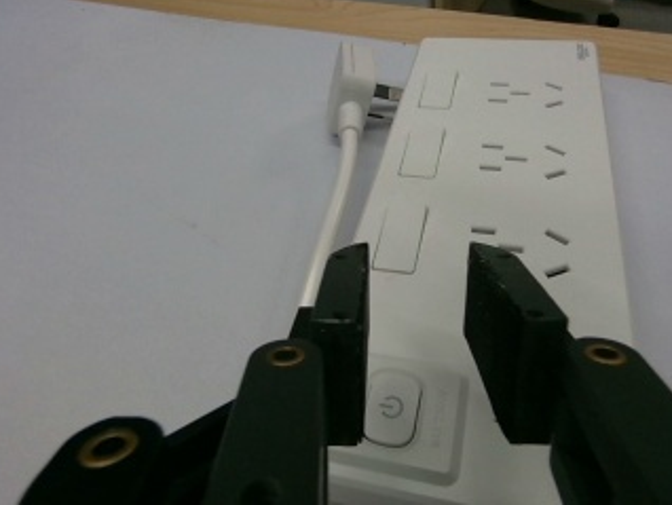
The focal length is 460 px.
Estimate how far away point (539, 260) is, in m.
0.141
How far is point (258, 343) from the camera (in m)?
0.161
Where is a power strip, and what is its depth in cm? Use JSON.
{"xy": [493, 174], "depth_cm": 16.8}
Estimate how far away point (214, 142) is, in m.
0.241
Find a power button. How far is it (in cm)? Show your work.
Location: (394, 387)
Edge pixels: (388, 444), (398, 371)
Span in the image = sqrt((398 - 388)^2 + (444 - 371)^2) = 74 px
Physical span: about 1.8 cm
Depth = focal length * physical span / span in the image = 460 * 1.8 / 74 = 11.2 cm
